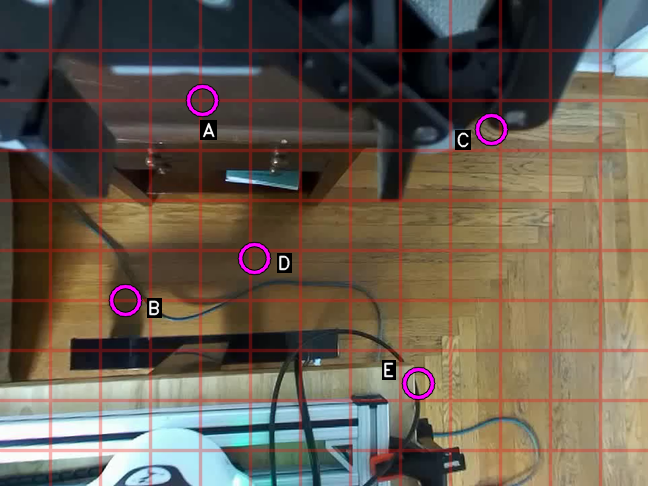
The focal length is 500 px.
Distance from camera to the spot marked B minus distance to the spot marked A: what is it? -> 23.3 inches
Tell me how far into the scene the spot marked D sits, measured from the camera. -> 52.4 inches
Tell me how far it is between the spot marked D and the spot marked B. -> 13.4 inches
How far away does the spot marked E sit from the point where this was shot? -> 53.6 inches
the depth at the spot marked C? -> 58.0 inches
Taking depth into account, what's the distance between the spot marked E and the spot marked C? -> 30.6 inches
